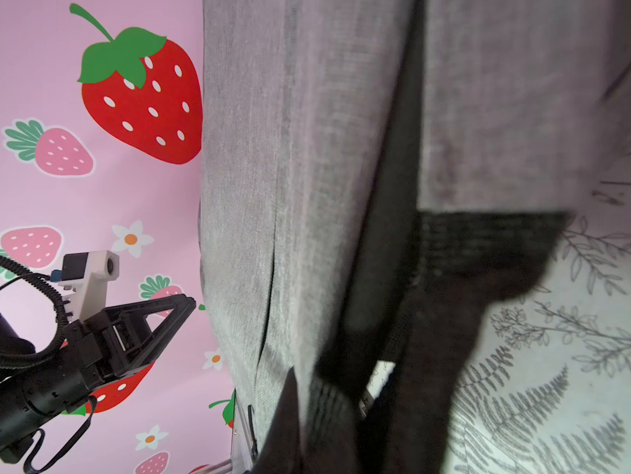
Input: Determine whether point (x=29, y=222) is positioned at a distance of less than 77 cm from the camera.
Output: Yep.
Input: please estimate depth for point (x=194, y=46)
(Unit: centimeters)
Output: About 43.3 cm.
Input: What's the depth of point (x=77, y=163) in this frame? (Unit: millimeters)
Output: About 409 mm.
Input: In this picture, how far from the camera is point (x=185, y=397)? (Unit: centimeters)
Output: About 61.9 cm.
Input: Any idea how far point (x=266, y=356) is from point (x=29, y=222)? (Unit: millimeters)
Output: About 473 mm.
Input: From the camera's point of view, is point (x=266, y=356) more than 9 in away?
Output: Nope.
